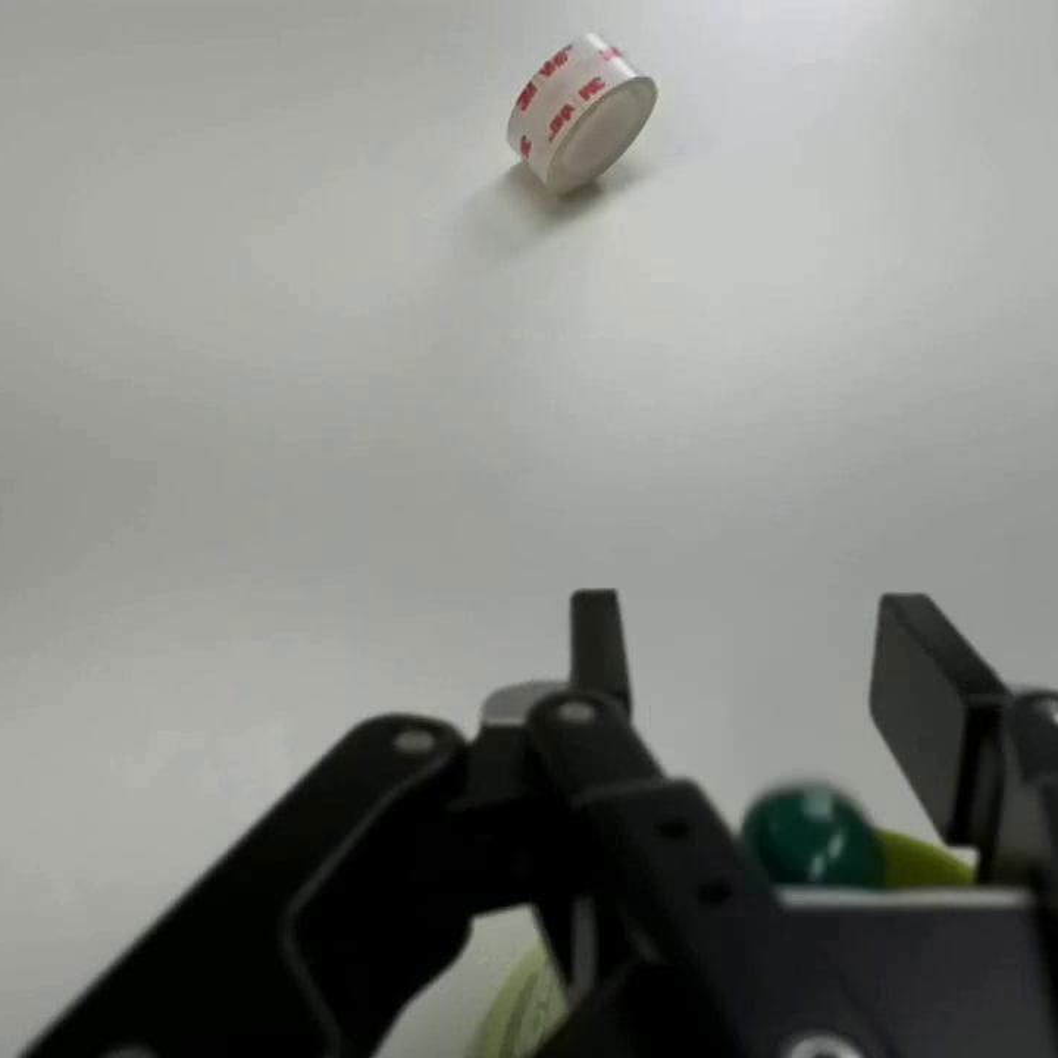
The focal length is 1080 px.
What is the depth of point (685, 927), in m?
0.084
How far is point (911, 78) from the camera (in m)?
0.401
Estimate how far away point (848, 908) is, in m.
0.096
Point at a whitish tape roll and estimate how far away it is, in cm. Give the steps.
Location: (587, 100)
Opposite edges: (527, 163), (628, 62)
Size in pixels = sqrt((628 - 527)^2 + (163 - 62)^2) = 143 px
Physical size: about 3.9 cm
Depth = focal length * physical size / size in pixels = 1080 * 3.9 / 143 = 29.5 cm
